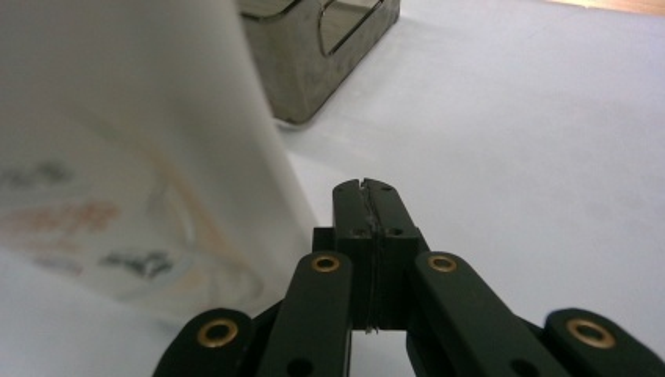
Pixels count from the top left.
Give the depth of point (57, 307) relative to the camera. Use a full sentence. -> From the lens, point (57, 307) is about 18.4 centimetres away.
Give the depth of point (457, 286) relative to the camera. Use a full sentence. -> From the lens, point (457, 286) is about 6.5 centimetres away.
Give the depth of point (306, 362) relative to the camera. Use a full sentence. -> From the lens, point (306, 362) is about 4.9 centimetres away.
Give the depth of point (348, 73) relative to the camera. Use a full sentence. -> From the lens, point (348, 73) is about 24.6 centimetres away.
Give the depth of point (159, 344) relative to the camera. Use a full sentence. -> From the lens, point (159, 344) is about 16.5 centimetres away.
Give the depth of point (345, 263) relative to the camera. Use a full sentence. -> From the lens, point (345, 263) is about 7.3 centimetres away.
